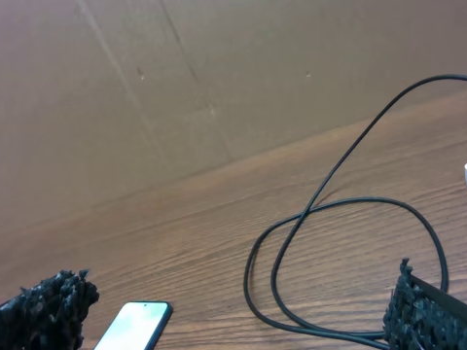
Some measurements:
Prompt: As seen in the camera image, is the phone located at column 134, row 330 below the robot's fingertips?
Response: Yes.

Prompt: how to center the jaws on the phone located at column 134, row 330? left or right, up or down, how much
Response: Move 4.6 inches left and 8.9 inches down to align with the phone located at column 134, row 330.

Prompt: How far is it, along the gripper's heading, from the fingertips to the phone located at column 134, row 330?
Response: About 6.6 inches along the axis.

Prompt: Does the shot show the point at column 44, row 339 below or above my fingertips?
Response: The point at column 44, row 339 appears below the fingertips in the shot.

